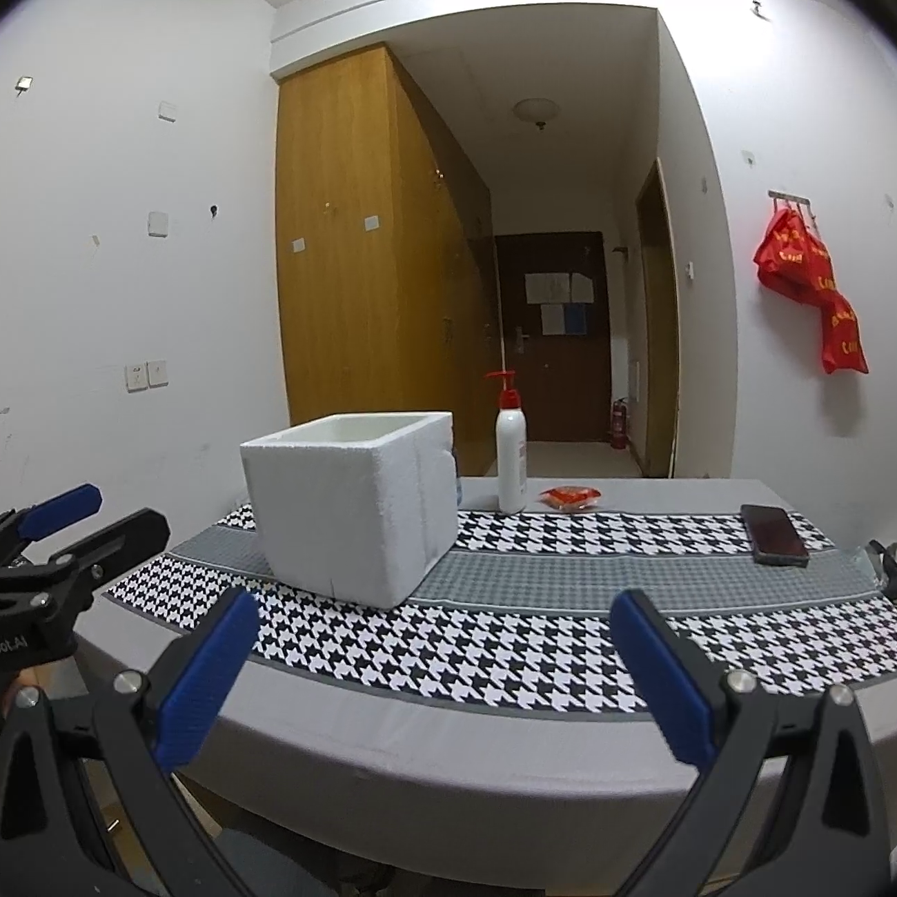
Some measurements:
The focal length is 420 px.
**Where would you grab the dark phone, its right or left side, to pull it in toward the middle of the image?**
Left.

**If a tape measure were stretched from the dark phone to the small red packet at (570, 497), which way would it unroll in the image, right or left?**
Left.

